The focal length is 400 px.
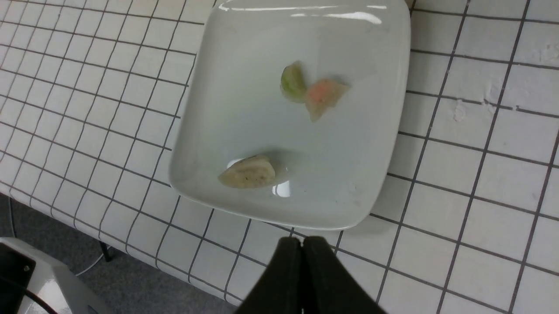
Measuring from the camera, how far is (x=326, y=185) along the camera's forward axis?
373 mm

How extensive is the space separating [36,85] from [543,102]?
0.656m

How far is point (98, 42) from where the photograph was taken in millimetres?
573

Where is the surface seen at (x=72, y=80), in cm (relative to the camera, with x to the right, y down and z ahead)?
(-31.0, -12.0, 57.5)

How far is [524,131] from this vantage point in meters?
0.321

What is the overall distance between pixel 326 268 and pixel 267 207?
30.0 centimetres

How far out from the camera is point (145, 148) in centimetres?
48.5

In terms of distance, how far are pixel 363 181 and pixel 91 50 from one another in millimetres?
452

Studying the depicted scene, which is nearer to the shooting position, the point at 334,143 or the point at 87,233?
the point at 334,143

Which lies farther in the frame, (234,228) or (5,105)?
(5,105)

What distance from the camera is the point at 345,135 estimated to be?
0.377 m

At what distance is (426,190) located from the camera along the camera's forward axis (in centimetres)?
34.1

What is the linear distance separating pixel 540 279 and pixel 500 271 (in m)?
0.027

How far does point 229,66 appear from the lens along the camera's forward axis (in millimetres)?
457

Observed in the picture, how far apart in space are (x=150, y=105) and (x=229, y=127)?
0.428 ft

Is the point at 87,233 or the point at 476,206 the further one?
the point at 87,233

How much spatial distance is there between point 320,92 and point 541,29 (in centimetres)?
19.3

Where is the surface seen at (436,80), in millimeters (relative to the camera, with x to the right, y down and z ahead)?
(134, -76, 359)

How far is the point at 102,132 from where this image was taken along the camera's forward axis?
0.521 m

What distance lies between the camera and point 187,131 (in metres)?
0.447

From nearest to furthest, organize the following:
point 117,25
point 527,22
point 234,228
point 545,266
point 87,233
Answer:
point 545,266 < point 527,22 < point 234,228 < point 87,233 < point 117,25

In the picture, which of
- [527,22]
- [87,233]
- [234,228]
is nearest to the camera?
[527,22]

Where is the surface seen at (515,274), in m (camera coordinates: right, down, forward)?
(0.172, 0.083, 0.300)
